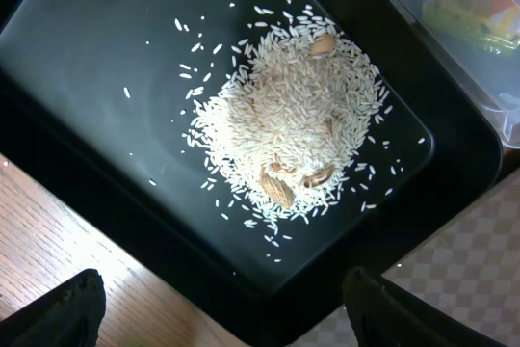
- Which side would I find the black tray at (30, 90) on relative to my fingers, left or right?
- It's left for the black tray at (30, 90).
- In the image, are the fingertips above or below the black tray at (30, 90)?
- In the image, the fingertips are below the black tray at (30, 90).
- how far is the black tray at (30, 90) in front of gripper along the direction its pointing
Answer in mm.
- That'd be 125 mm.
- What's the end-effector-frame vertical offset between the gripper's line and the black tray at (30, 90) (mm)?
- 34 mm up in the tool frame.
